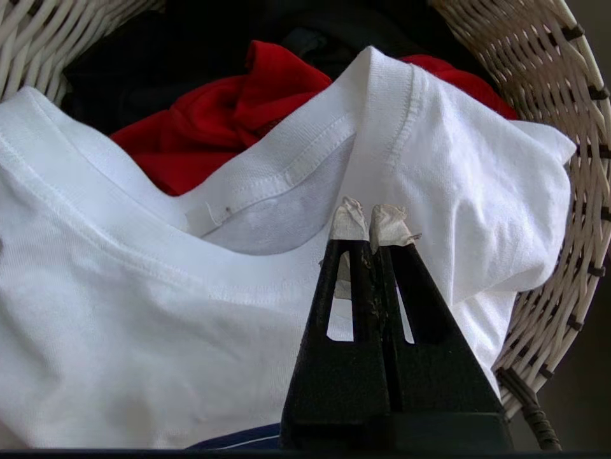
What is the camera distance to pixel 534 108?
278 millimetres

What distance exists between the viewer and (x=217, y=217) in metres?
0.162

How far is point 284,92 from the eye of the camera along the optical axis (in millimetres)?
189

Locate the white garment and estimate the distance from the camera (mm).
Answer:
(114, 319), 144 mm

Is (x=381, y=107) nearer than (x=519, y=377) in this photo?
Yes

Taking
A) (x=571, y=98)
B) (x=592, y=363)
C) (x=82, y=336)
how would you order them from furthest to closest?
(x=592, y=363) → (x=571, y=98) → (x=82, y=336)

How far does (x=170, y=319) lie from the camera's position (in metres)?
0.144

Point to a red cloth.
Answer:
(209,115)

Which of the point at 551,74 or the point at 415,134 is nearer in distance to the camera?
the point at 415,134

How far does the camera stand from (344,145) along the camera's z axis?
6.02 inches

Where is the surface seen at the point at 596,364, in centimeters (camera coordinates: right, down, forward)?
(52.3, 24.3, 70.4)

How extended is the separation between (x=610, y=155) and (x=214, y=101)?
22.0 centimetres

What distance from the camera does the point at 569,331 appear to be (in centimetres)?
25.4

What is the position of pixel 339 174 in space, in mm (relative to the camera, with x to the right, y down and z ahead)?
(13, -21, 155)

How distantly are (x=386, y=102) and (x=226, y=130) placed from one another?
74 mm

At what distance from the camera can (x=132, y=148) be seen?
0.628 ft

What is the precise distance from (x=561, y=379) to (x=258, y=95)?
77.8 cm

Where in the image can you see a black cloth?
(133,63)

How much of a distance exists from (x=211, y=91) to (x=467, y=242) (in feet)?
0.415

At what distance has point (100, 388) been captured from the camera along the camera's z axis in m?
0.141
